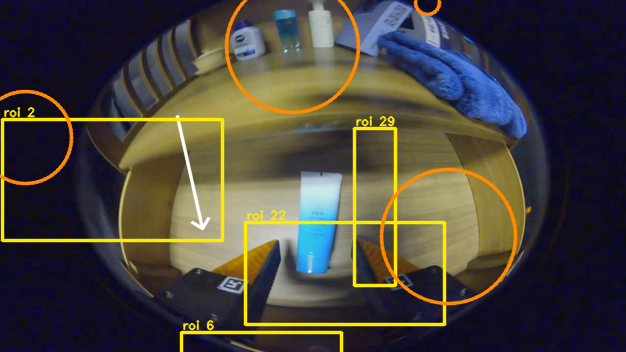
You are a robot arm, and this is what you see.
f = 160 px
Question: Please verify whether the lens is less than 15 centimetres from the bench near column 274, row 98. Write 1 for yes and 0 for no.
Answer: 1

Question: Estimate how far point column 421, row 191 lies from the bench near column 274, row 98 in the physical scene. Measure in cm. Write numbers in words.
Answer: nineteen centimetres

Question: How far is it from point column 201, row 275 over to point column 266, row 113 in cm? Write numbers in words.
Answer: twelve centimetres

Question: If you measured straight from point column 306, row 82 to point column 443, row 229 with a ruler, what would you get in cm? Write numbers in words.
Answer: twenty-three centimetres

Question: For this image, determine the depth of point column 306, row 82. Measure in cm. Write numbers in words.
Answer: ten centimetres

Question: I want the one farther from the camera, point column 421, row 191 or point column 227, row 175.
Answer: point column 227, row 175

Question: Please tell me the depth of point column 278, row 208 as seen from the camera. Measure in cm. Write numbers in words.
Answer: seventeen centimetres

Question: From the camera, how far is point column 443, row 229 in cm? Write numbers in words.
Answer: fourteen centimetres

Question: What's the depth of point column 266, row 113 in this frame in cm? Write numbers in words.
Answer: nine centimetres

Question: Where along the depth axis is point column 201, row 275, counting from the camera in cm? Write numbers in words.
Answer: six centimetres

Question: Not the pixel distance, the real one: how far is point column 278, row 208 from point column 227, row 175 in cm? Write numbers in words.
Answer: ten centimetres

